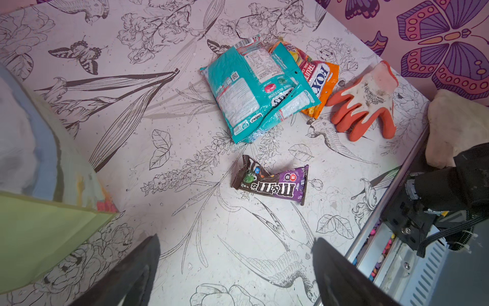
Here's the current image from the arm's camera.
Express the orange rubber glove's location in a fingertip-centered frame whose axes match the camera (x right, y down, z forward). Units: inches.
(11.3, -5.6, 10.6)
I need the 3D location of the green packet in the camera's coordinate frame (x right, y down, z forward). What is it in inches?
(1.6, -3.6, 10.8)
